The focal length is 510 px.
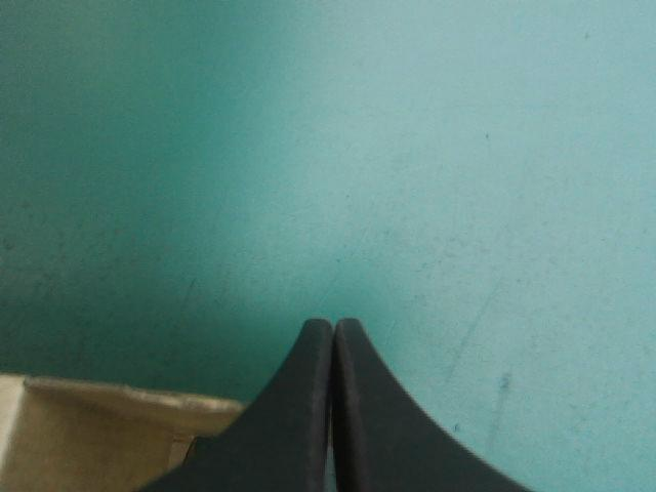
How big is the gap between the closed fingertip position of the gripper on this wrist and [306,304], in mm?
183

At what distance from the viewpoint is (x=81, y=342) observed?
30.8 cm

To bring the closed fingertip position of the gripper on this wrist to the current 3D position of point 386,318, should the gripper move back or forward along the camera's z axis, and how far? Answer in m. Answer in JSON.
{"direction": "forward", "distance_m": 0.179}

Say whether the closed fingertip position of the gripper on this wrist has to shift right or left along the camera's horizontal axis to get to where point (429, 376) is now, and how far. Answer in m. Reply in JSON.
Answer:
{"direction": "right", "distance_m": 0.059}

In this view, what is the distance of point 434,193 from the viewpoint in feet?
1.006

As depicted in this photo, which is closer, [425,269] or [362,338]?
[362,338]

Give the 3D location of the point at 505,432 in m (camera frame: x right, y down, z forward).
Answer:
(0.102, 0.120, 0.291)

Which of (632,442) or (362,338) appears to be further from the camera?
(632,442)

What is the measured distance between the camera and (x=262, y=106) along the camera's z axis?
31.7cm

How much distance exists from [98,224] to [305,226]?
12.8 centimetres

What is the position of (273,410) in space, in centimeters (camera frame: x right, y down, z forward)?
(-0.8, 3.0, 8.0)

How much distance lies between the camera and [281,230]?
0.309m

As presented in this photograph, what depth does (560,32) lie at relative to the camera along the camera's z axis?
0.313m

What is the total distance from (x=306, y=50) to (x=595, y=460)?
11.55 inches

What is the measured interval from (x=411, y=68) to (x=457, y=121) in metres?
0.044

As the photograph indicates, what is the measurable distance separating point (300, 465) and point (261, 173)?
259 millimetres

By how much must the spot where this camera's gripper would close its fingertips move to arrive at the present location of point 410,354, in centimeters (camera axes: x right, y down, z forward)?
(4.8, 4.5, 17.6)

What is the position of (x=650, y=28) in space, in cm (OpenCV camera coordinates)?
(19.7, -11.8, 31.1)

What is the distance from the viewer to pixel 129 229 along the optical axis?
1.028 feet

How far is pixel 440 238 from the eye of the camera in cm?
30.4

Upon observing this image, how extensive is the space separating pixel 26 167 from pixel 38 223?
37 mm

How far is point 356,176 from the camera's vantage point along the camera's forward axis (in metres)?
0.310

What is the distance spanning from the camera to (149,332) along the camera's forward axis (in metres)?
0.307

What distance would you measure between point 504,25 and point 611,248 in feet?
0.489
